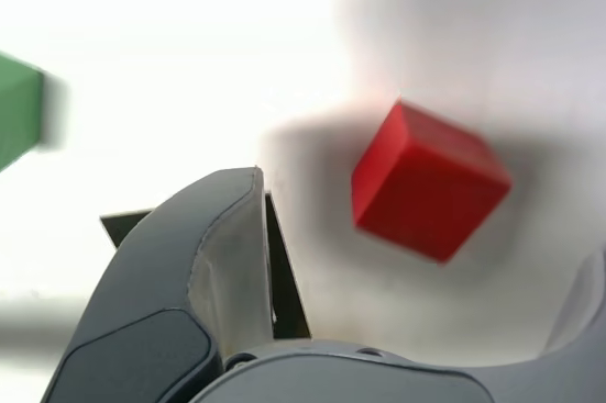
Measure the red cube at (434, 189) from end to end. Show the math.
True span ≈ 5.3 cm
Opposite edges: (363, 156), (487, 214)
Apparent span = √((487 − 363)² + (214 − 156)²) = 137 px
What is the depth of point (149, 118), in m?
0.196
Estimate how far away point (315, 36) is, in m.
0.166
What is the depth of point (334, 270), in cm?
23.0
